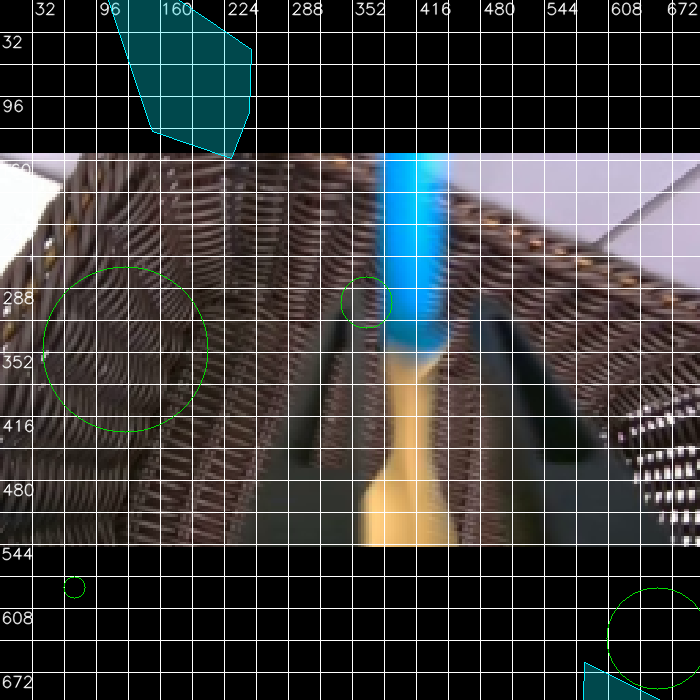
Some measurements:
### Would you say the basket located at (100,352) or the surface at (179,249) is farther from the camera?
the surface at (179,249)

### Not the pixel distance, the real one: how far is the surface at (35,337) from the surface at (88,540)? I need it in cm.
~9 centimetres

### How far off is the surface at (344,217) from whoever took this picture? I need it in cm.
~21 centimetres

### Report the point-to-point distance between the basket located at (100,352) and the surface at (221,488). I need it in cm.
~8 centimetres

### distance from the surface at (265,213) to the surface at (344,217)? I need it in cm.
~3 centimetres

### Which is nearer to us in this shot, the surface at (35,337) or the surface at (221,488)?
the surface at (35,337)

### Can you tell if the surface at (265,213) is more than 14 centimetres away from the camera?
yep

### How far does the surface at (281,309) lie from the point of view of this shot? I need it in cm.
~26 centimetres

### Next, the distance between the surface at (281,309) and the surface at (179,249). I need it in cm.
~6 centimetres

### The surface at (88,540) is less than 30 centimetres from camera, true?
yep

